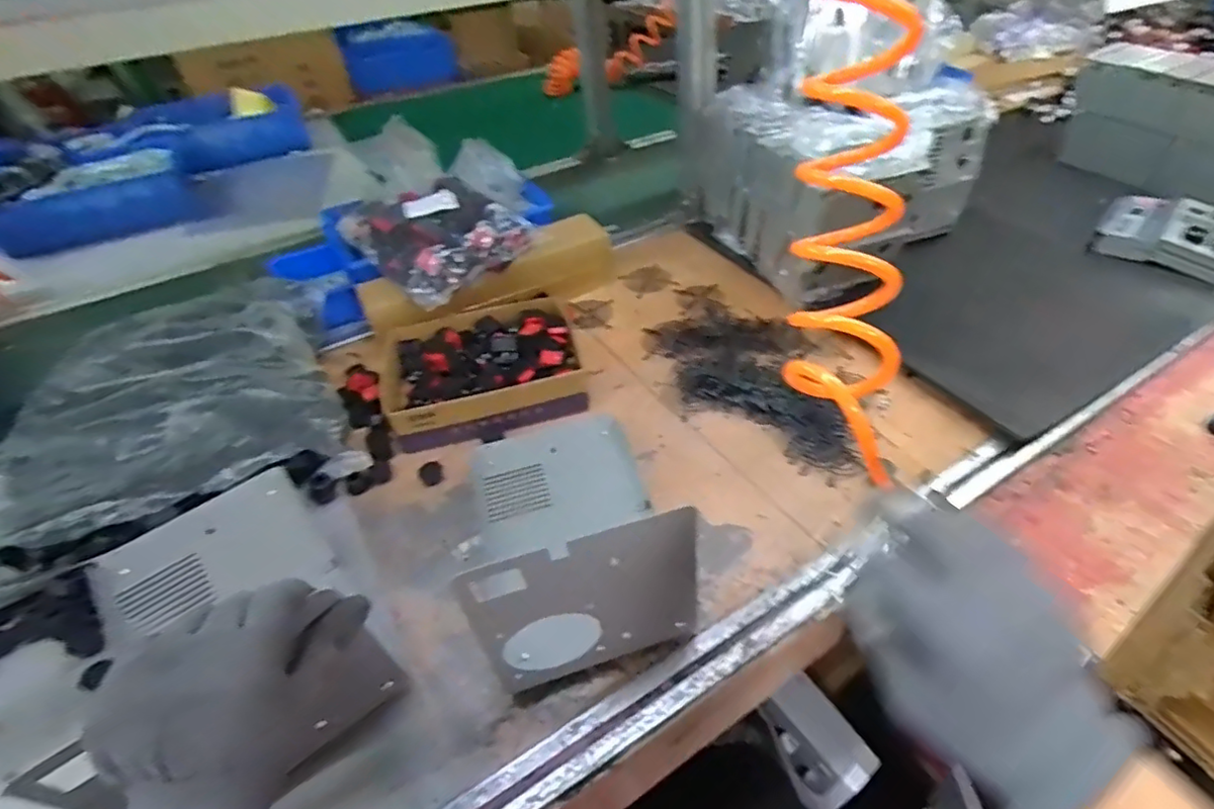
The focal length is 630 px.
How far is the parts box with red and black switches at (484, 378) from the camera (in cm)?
74.6
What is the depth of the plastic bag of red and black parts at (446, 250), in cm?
82.6
